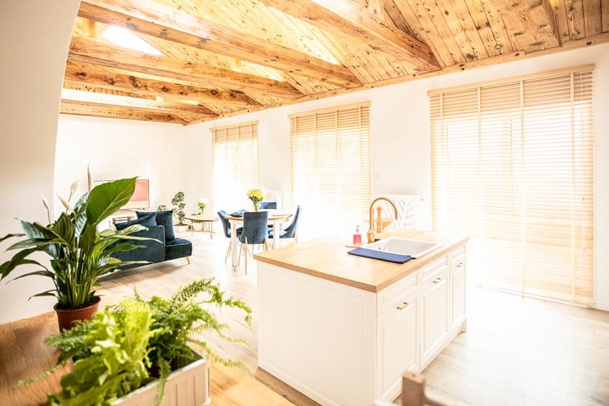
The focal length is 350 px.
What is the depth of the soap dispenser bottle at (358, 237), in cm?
260.5
